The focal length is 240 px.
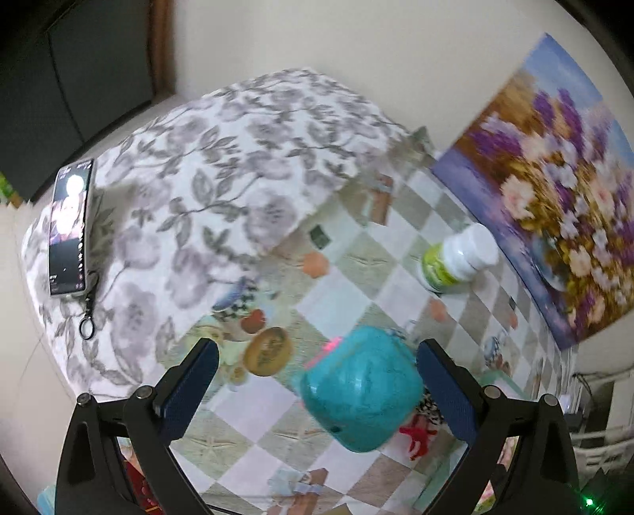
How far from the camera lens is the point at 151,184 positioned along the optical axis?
248 mm

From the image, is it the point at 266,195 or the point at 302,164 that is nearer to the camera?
the point at 266,195

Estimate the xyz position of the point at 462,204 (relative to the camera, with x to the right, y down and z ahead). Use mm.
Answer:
(278, -127, 387)

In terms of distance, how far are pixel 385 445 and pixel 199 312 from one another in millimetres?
252

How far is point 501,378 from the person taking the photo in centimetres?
26.2

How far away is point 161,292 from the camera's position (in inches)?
8.45

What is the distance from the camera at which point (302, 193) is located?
0.298 metres

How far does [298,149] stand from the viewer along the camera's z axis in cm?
32.4

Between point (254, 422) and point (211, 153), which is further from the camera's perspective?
point (211, 153)

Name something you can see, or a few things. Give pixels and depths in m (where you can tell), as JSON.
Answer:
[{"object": "phone", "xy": [69, 226]}, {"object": "teal box", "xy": [361, 396], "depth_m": 0.147}]

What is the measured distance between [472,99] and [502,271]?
33.8 centimetres

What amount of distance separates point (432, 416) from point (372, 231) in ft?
0.835

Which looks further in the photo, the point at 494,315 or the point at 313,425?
the point at 494,315

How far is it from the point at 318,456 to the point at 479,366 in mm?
262

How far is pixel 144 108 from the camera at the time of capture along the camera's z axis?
0.792 metres

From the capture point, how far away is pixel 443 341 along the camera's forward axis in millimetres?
281

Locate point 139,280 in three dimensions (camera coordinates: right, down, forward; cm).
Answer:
(-18.9, 0.9, 21.1)

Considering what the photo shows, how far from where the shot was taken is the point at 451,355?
0.911 ft
